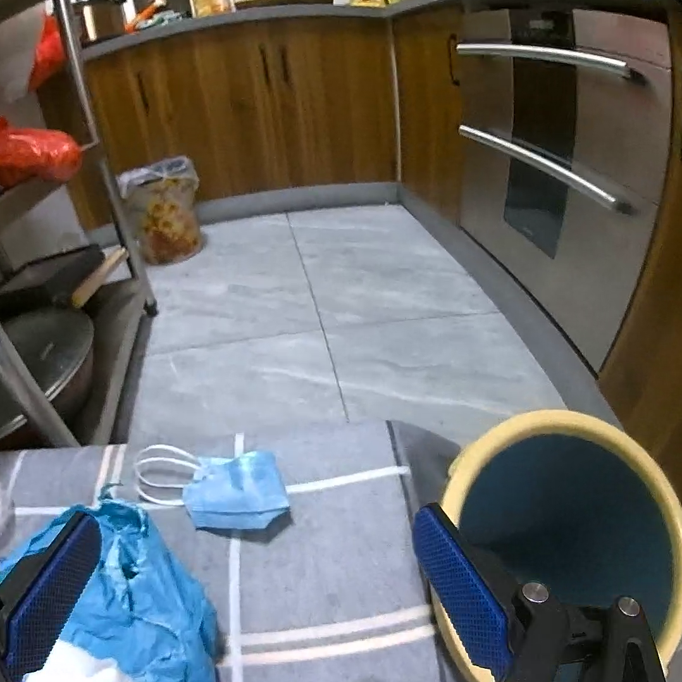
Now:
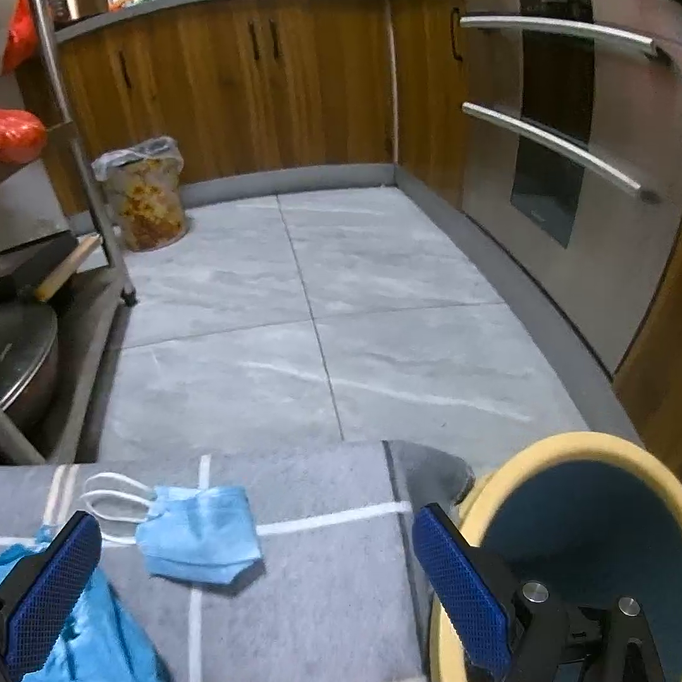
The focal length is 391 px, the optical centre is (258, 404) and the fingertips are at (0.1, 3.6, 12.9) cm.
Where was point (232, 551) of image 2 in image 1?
[267, 500]
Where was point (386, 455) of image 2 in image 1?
[389, 431]
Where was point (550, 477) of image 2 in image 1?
[527, 446]
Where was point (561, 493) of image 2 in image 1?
[540, 464]
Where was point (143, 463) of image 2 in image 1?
[185, 439]
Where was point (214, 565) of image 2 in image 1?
[253, 512]
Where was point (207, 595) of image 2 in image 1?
[245, 542]
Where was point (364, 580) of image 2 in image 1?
[374, 526]
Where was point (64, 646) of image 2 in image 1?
[124, 583]
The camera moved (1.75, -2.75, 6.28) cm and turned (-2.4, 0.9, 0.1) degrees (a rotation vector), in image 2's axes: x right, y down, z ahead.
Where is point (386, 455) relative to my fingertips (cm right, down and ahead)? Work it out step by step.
In image 1: (389, 431)
Lens distortion: small
Corrected for the turn = (389, 431) rotated by (2.4, -0.9, -0.1) degrees = (382, 414)
Parallax in y = 414 - 455 = -41 px
Pixels from centre = 414 - 404 = 10 px
Depth = (focal length · move down - pixels from centre · move ahead) / parallax = (391 · (-2.75) - 10 · 6.28) / (-41) = (-1075.25 - 62.8) / (-41) = -1138.05 / (-41) = 27.8 cm
Right of the camera ≈ 9.5 cm
Down from the camera ≈ 3.8 cm
Offset = (right, down, depth) - fingertips = (9.5, 3.8, 27.8) - (0.1, 3.6, 12.9) = (9.4, 0.2, 14.9) cm
Would closing now pinch that exact spot? no
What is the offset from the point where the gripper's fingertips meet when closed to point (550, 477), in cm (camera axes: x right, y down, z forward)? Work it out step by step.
In image 1: (527, 446)
Lens distortion: too large to triangulate
Depth ≈ 22.2 cm
Right of the camera ≈ 21.3 cm
Down from the camera ≈ 5.3 cm
Offset = (right, down, depth) - fingertips = (21.3, 5.3, 22.2) - (0.1, 3.6, 12.9) = (21.2, 1.7, 9.3) cm
Would closing now pinch that exact spot? no
